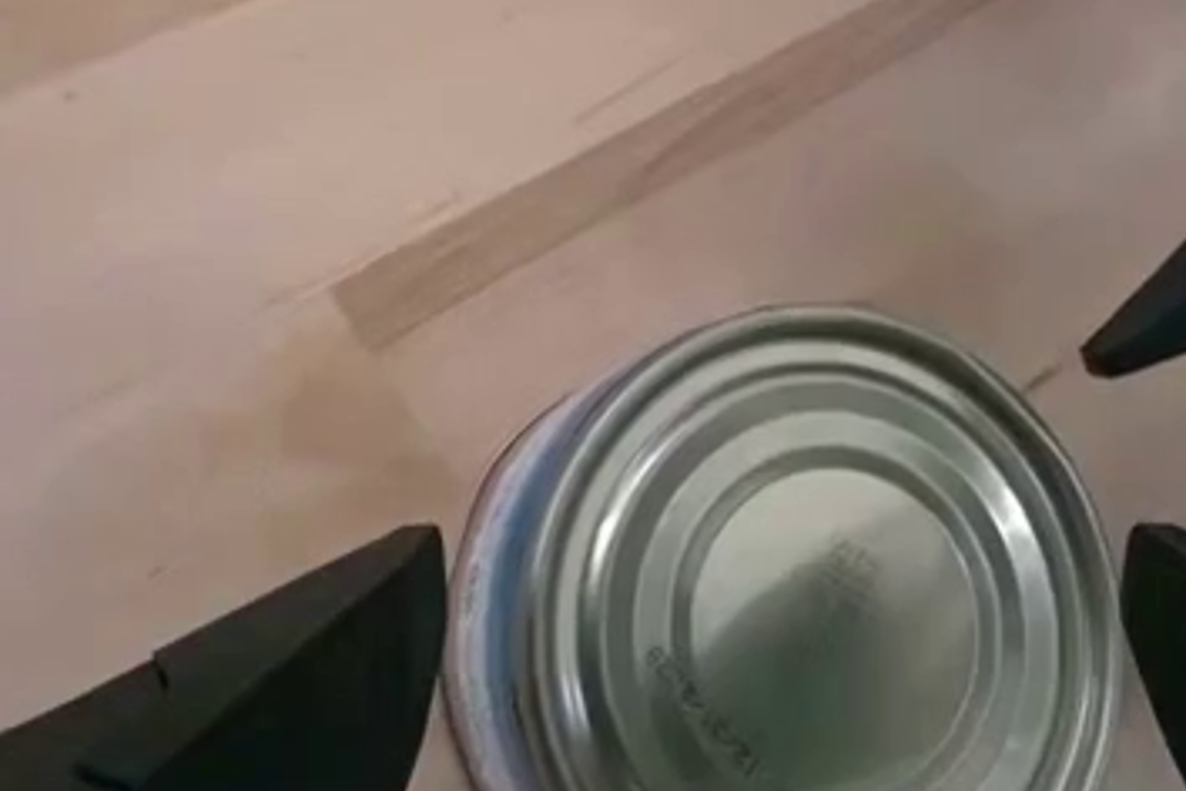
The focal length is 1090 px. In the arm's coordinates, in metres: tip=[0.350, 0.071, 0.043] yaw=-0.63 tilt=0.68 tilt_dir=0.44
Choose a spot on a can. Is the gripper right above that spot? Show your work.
Can: at (782, 625)
Where the gripper would land: (735, 573)
Offset right in the image: about 0.006 m
Offset up in the image: about -0.006 m
Image right, in the arm's axes = (cos(yaw), sin(yaw)) = (cos(-0.63), sin(-0.63)) = (0.808, -0.589)
Image up, in the arm's axes = (-sin(yaw), cos(yaw)) = (0.589, 0.808)
Move = offset right * image right + offset up * image up = 0.006 * (0.808, -0.589) + (-0.006) * (0.589, 0.808) = (0.001, -0.008) m
Target = tip + move = (0.350, 0.071) + (0.001, -0.008) = (0.351, 0.063) m
Distance to move = sqrt(0.001^2 + (-0.008)^2) = 0.008 m
Lined up (within 0.02 m)? 0.008 < 0.02, so yes
